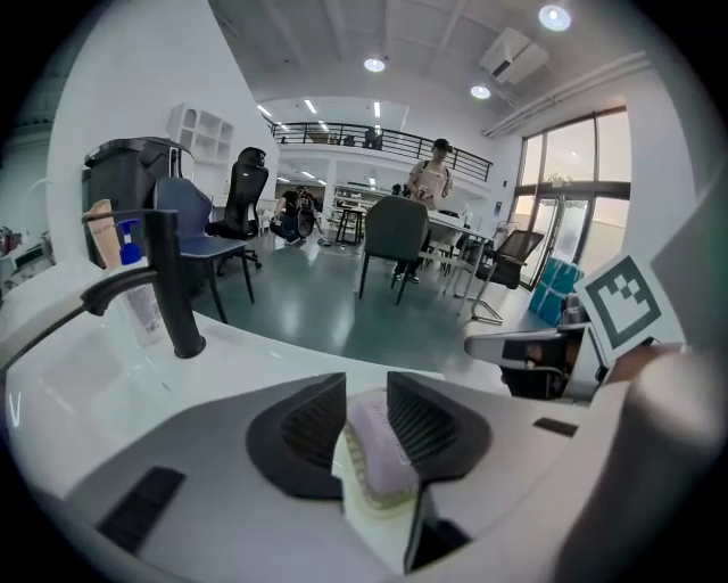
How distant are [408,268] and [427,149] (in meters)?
5.104

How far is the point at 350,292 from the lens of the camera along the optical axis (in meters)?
1.454

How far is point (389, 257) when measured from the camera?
116.6cm

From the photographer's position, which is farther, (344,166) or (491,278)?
(344,166)

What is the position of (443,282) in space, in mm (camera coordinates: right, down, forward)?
(1071, -102, 2194)

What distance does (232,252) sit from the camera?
78.4 cm

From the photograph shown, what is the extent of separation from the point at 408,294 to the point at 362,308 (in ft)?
1.972

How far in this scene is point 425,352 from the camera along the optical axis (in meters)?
0.925

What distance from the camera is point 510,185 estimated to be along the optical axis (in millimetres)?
3251

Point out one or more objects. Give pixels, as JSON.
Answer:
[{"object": "cream ribbed dish", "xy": [355, 487]}]

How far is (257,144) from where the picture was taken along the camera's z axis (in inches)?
89.28

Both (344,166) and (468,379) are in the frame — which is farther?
(344,166)

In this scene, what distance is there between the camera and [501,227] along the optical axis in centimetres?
359.0

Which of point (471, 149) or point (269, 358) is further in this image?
point (471, 149)

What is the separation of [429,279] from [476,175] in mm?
4506

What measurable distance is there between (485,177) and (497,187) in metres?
0.600

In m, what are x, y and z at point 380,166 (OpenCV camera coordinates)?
(0.480, -3.506, 4.245)

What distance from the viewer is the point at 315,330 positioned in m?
0.939
